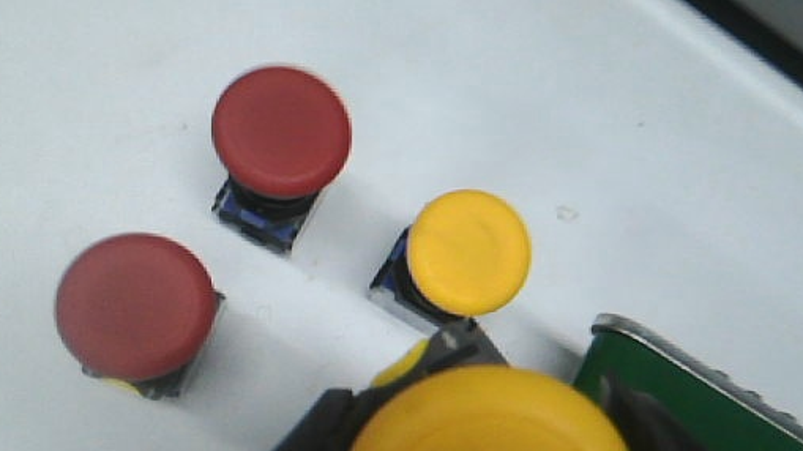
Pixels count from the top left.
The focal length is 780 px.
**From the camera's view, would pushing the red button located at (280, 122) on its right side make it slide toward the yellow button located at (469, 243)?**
no

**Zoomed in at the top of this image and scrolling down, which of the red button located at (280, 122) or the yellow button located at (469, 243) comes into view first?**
the red button

